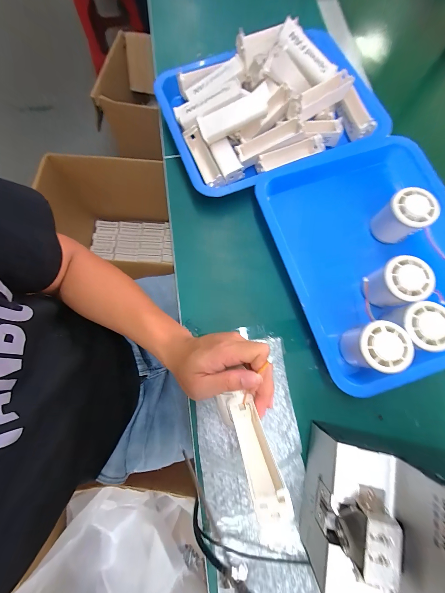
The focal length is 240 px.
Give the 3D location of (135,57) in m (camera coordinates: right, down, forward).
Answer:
(-0.338, -0.932, 0.922)

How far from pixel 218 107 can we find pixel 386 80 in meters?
1.35

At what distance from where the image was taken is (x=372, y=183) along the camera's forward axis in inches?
15.53

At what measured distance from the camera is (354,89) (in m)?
0.36

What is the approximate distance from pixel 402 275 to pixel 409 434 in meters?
0.20

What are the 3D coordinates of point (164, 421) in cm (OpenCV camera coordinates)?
(-10.8, 23.3, 44.2)

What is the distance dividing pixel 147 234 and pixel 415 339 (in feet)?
3.35

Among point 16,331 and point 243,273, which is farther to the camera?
point 243,273

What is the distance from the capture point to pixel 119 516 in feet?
2.06

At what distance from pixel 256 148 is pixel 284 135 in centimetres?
4.4

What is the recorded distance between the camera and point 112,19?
1.27 metres

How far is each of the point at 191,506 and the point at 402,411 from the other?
56.7 centimetres

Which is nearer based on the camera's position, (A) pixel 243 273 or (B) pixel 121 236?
(A) pixel 243 273

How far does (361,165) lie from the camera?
0.38m

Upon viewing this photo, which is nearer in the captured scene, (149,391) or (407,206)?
(407,206)

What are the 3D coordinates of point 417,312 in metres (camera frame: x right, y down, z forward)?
(0.229, 0.019, 0.279)

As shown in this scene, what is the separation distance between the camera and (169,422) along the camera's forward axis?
17.55 inches

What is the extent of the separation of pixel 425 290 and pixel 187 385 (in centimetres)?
30.0

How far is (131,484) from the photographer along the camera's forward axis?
0.55 m

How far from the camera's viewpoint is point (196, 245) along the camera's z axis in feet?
1.24

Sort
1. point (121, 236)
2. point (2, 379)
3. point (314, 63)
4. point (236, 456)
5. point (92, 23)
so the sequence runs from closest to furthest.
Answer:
point (2, 379)
point (236, 456)
point (314, 63)
point (121, 236)
point (92, 23)

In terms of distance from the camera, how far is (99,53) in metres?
1.44

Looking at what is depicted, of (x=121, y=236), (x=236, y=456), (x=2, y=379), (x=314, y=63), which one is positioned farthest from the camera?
(x=121, y=236)
